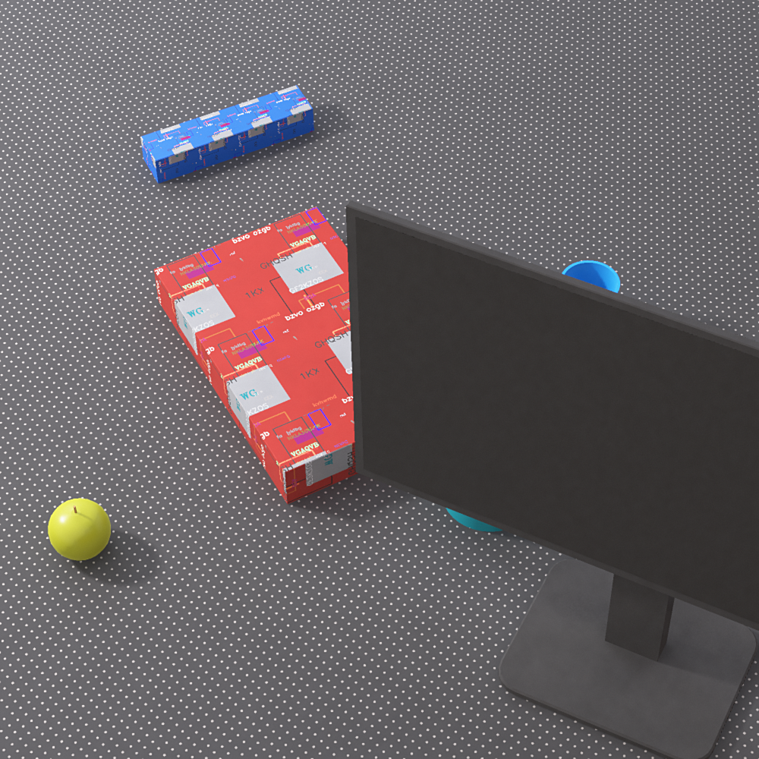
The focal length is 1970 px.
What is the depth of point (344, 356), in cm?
211.1
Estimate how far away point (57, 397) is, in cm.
215.2
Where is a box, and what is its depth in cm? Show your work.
Location: (227, 133)
Edge pixels: (145, 161), (311, 106)
Size in the image = sqrt((311 - 145)^2 + (161 - 106)^2) = 175 px
True size ≈ 21.2 cm
Depth = focal length * true size / size in the image = 1970 * 21.2 / 175 = 238.7 cm
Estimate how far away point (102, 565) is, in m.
2.007
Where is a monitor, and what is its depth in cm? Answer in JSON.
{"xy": [573, 467], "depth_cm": 173.6}
